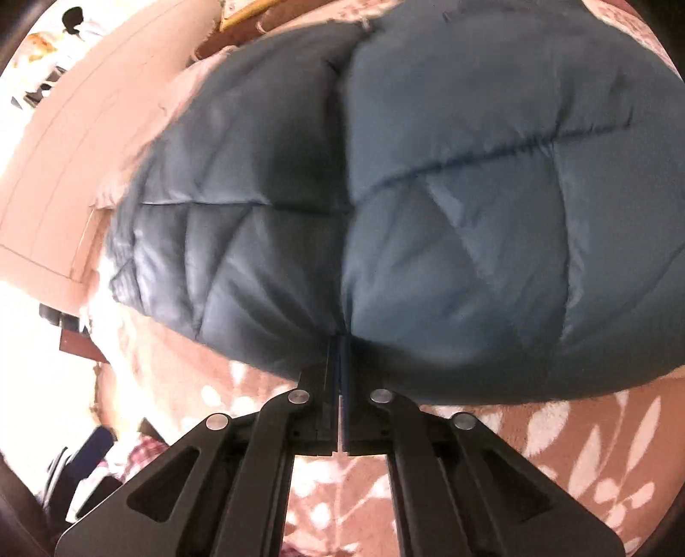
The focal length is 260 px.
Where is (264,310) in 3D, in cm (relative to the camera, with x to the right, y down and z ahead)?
(-3.6, 1.4, 12.4)

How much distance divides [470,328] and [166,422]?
0.909ft

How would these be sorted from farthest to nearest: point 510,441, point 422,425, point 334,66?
1. point 334,66
2. point 510,441
3. point 422,425

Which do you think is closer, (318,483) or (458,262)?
(458,262)

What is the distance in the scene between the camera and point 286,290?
0.119m

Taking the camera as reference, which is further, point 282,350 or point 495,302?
point 282,350

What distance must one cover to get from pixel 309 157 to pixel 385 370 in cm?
10.4

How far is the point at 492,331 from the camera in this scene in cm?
8.2

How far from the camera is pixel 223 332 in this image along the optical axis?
0.454 feet

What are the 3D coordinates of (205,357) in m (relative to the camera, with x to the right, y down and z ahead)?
(-0.104, 0.059, 0.180)

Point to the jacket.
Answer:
(428, 193)

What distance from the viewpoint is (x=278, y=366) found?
13.4cm

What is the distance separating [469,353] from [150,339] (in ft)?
0.991

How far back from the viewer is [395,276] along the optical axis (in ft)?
0.322

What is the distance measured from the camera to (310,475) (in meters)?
0.119

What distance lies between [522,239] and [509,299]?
0.069 feet

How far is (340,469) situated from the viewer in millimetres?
113

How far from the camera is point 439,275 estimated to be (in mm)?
89
